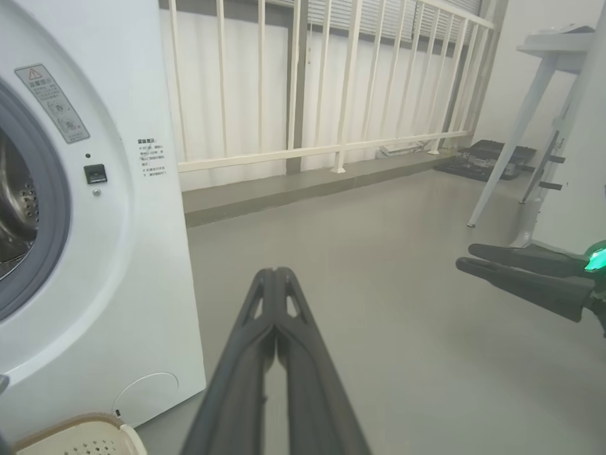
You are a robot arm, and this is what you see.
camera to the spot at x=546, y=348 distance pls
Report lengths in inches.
The camera sees the spot at x=546, y=348 at a depth of 30 inches.

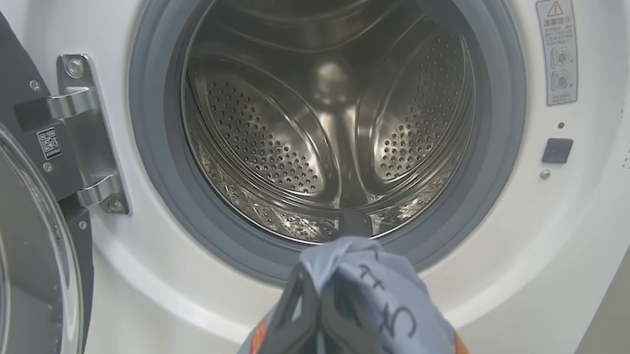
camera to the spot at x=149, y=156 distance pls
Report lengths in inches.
The camera sees the spot at x=149, y=156 at a depth of 13 inches.

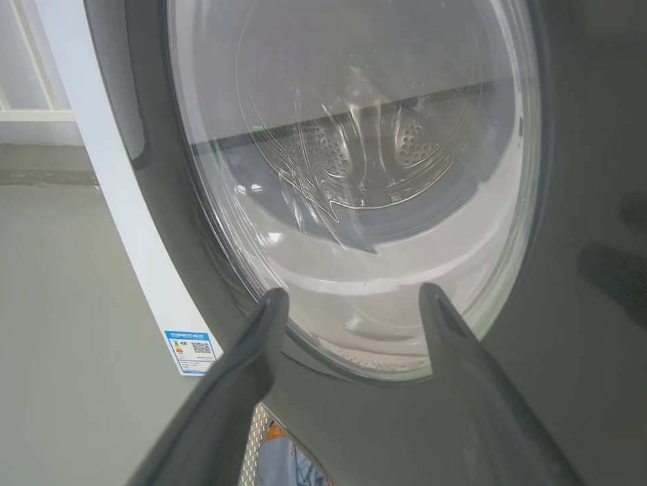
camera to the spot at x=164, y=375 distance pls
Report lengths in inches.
The camera sees the spot at x=164, y=375 at a depth of 24 inches.

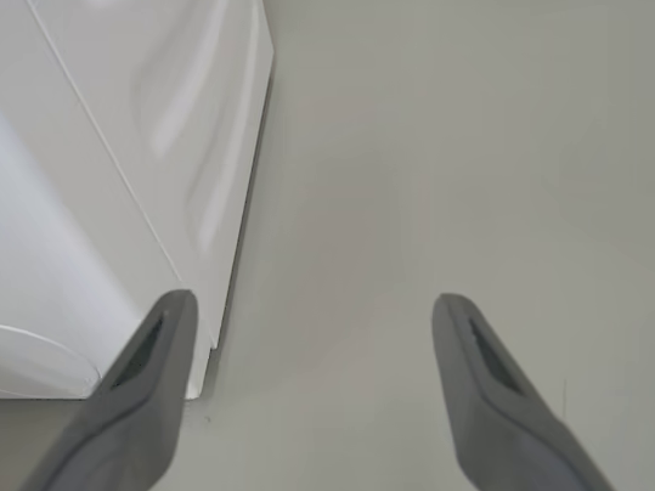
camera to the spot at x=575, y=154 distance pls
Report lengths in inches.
The camera sees the spot at x=575, y=154 at a depth of 20 inches.

